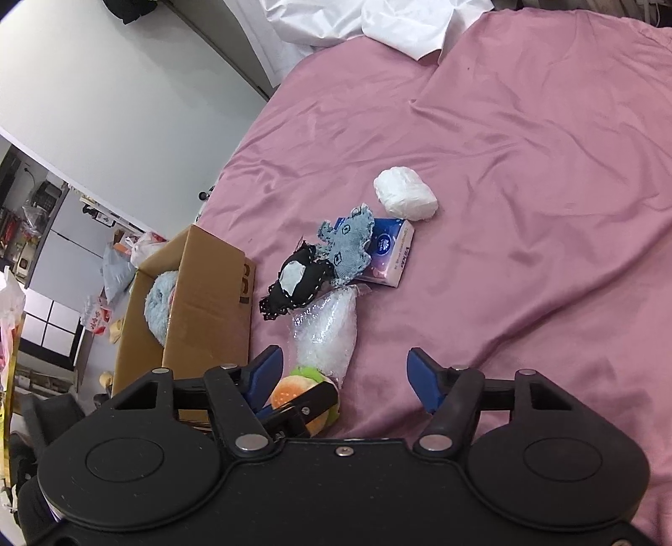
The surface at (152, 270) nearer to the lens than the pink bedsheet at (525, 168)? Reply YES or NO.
NO
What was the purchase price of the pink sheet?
The price of the pink sheet cannot be determined from the photo.
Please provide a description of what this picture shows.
The picture shows a black gripper above a bed covered with a pink sheet, on which lie small fabric items, a blue and white box, a clear plastic package, a crumpled white item and a toy resembling a burger, with an open cardboard box to the left.
